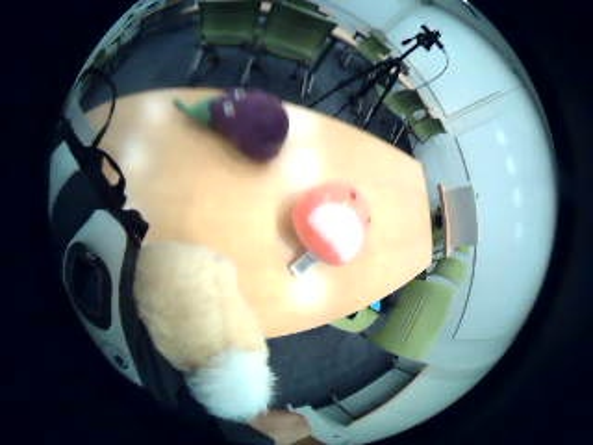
The 3D distance between the spot at pixel (199, 212) and the spot at pixel (371, 228) comes to 33.9 centimeters.
Measured from the camera, the spot at pixel (199, 212) is 17.7 centimeters away.
distance from the spot at pixel (330, 128) to the spot at pixel (345, 101) is roughly 183.4 centimeters
The real-world distance between the spot at pixel (347, 301) and the spot at pixel (325, 127) is approximately 38.2 centimeters.
Measured from the camera, the farther of the spot at pixel (347, 301) and the spot at pixel (345, 101) is the spot at pixel (345, 101).
The spot at pixel (310, 267) appears at a camera distance of 23.2 centimeters.
In this image, the depth of the spot at pixel (330, 128) is roughly 29.3 centimeters.
